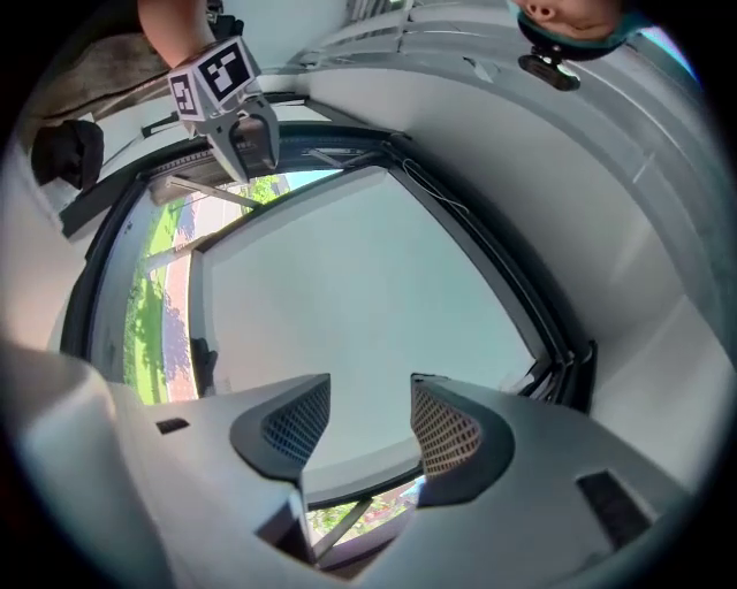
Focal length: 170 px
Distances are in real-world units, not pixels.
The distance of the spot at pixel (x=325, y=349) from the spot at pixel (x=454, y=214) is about 44.3 centimeters.
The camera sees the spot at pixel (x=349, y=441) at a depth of 28.1 centimeters.
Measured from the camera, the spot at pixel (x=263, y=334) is 37.0 centimeters away.
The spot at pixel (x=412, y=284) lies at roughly 40.8 centimeters from the camera.
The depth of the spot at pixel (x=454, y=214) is 39.3 centimeters.
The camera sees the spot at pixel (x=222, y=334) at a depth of 36.9 centimeters.
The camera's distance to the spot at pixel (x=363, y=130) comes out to 45.3 centimeters.
